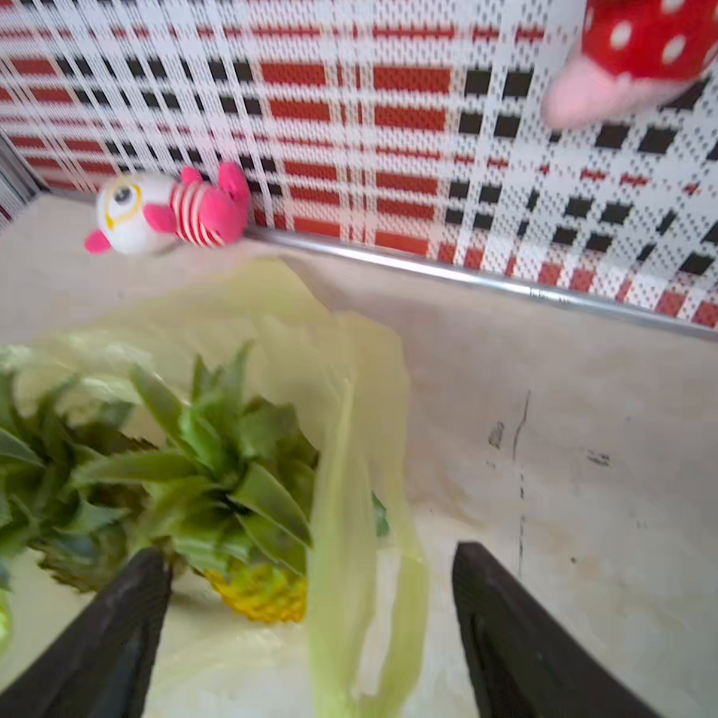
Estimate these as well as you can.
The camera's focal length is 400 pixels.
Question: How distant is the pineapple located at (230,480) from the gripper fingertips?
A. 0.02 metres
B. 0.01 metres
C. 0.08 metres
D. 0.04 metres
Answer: C

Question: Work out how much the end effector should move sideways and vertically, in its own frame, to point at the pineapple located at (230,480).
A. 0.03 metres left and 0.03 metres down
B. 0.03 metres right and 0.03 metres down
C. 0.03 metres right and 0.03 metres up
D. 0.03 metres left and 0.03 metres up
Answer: A

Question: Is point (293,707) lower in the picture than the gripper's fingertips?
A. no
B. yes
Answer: B

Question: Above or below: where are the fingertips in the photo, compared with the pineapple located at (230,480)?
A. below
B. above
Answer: A

